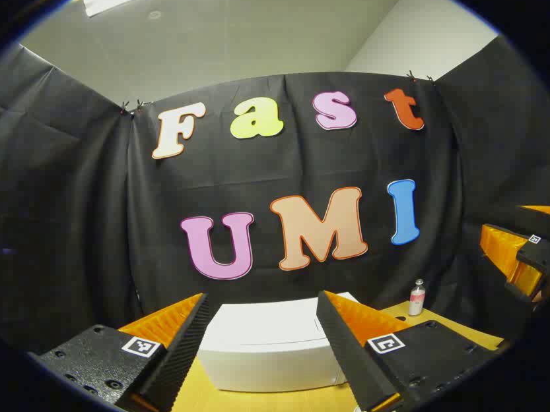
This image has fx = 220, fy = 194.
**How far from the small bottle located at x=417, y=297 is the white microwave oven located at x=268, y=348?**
620 mm

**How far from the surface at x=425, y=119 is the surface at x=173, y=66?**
2305 mm

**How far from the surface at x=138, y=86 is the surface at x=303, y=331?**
2757 mm

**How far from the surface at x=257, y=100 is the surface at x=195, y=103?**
309 mm

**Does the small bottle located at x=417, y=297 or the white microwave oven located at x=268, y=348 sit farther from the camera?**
the small bottle

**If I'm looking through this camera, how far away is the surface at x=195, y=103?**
871 mm

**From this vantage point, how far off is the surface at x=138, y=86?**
1649 mm

